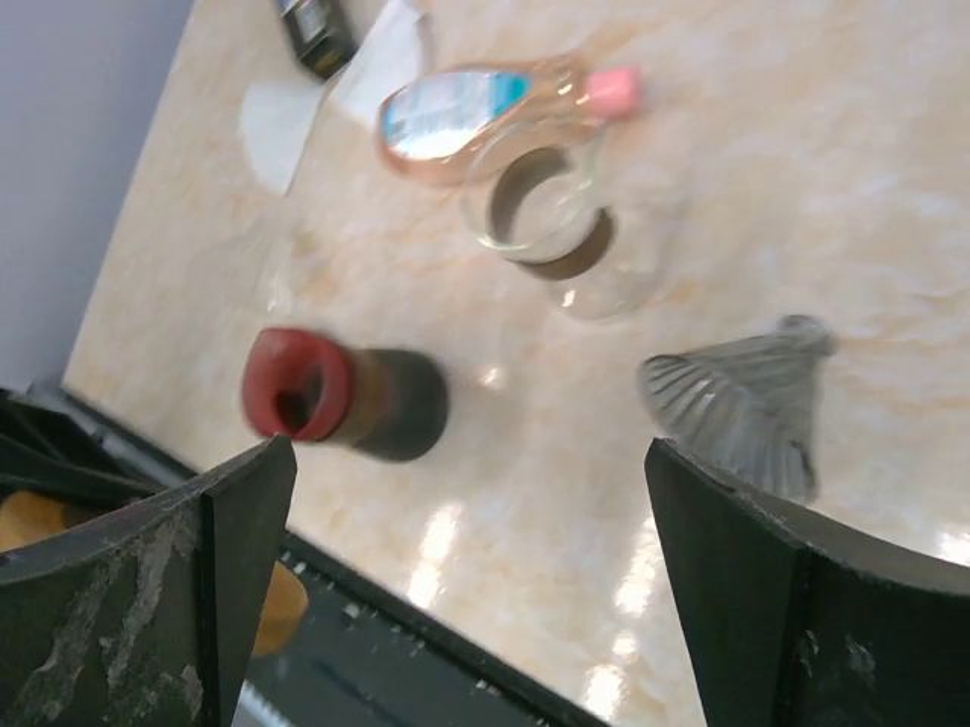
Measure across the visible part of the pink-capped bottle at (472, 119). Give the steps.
Real span ≈ 20.2 cm
Edge pixels: (379, 149), (636, 68)
Span in the image = √((636 − 379)² + (149 − 68)²) = 269 px
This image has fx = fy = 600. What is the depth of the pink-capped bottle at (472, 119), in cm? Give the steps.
Depth = focal length × real span ÷ span in the image = 600 × 20.2 ÷ 269 = 45.1 cm
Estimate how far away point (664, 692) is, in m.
0.356
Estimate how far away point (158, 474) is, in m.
0.598
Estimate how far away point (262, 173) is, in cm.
60.5
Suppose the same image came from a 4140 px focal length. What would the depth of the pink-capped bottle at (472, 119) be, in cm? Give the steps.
Depth = focal length × real span ÷ span in the image = 4140 × 20.2 ÷ 269 = 310.9 cm
